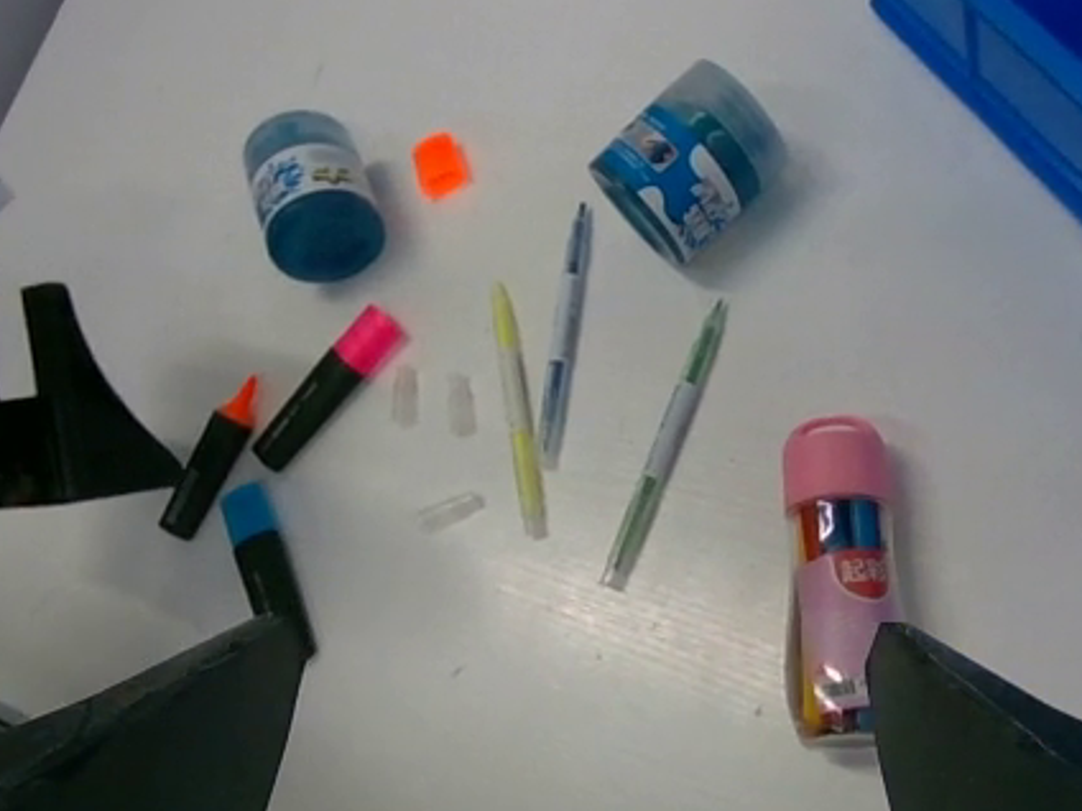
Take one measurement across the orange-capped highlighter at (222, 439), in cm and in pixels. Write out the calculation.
Physical span ≈ 9.8 cm
Edges: (176, 533), (254, 378)
Span in pixels = √((254 − 176)² + (533 − 378)²) = 174 px
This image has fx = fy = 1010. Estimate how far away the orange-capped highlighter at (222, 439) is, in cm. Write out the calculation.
Depth = focal length × physical span ÷ span in pixels = 1010 × 9.8 ÷ 174 = 56.9 cm
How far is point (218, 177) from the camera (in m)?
0.641
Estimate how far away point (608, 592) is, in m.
0.457
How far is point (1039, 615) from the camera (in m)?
0.387
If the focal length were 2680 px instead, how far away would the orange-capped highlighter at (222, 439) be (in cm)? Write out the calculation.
Depth = focal length × physical span ÷ span in pixels = 2680 × 9.8 ÷ 174 = 150.9 cm
